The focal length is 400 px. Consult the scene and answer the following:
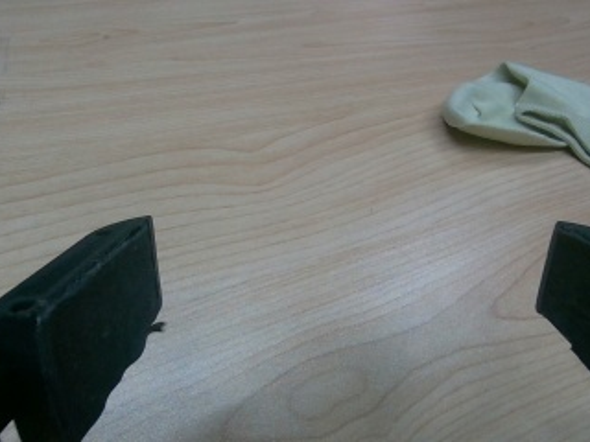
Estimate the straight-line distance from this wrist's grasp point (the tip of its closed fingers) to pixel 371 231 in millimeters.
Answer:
55

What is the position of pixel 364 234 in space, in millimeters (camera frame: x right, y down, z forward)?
(29, 6, 164)

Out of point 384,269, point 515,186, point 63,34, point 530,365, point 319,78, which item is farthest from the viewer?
point 63,34

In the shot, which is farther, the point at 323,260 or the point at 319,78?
the point at 319,78

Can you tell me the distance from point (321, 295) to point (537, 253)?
3.63 inches

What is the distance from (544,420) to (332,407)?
6.3cm

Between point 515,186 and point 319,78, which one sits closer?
point 515,186

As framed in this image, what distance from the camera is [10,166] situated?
18.7cm

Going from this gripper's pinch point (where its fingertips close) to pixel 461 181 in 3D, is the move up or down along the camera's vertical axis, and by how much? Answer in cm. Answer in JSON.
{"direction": "up", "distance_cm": 2.7}

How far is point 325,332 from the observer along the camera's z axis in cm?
13.4

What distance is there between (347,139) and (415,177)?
0.04m

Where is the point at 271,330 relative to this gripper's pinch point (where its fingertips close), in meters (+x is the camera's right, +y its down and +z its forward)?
(-0.022, 0.029, 0.021)

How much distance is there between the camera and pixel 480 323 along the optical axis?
5.39 inches

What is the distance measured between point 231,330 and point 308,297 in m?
0.03

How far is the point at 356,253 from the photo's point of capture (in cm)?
15.7

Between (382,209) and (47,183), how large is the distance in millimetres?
148

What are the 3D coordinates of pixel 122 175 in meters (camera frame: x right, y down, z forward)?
(-0.078, -0.020, 0.185)

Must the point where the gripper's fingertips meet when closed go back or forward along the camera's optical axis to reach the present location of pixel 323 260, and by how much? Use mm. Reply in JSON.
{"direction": "forward", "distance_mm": 41}

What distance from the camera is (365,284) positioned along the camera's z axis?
0.15m

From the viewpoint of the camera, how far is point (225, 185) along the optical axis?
18.2cm

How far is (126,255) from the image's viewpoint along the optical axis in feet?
0.25

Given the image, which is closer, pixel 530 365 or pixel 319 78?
pixel 530 365

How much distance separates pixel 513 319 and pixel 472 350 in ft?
0.07

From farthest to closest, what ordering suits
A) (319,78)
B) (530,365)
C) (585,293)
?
1. (319,78)
2. (530,365)
3. (585,293)

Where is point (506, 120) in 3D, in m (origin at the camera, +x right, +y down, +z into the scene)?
(0.116, -0.055, 0.215)

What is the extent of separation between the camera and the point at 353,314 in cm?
13.9

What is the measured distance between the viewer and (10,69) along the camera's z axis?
9.84 inches
